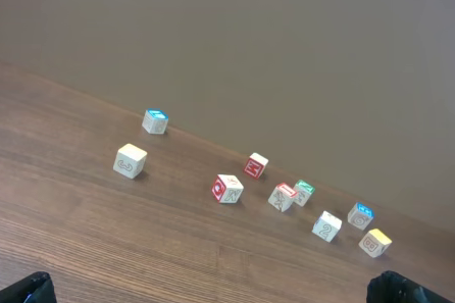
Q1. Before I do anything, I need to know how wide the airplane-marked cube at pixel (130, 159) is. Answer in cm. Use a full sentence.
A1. The airplane-marked cube at pixel (130, 159) is roughly 3.5 centimetres across.

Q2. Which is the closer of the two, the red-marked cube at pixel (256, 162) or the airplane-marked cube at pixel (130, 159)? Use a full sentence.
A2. Of the red-marked cube at pixel (256, 162) and the airplane-marked cube at pixel (130, 159), the lower depth value goes to the airplane-marked cube.

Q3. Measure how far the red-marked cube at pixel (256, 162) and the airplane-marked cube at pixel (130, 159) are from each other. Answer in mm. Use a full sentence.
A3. Taking depth into account, the red-marked cube at pixel (256, 162) and the airplane-marked cube at pixel (130, 159) are 231 millimetres apart.

